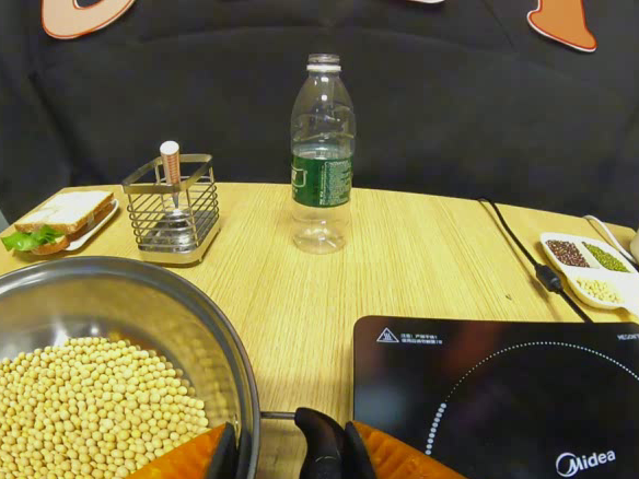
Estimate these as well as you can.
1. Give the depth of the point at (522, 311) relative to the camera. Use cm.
30.3 cm
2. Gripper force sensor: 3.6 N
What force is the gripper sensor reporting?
The gripper force sensor is reporting 3.6 N.
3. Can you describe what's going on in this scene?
A light wooden table is set up in front of a dark cloth backdrop, with several kitchen items and some food laid out on it. Orange and black gripper fingers reach in from the bottom edge, close to a metal container and a flat black appliance.
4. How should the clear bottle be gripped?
Gently around its middle, without squeezing hard.
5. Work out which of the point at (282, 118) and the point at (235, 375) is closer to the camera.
The point at (235, 375)
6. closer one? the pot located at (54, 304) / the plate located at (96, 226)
The pot
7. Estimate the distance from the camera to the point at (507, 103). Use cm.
47.0 cm
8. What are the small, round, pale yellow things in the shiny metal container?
Dried beans, probably soybeans.
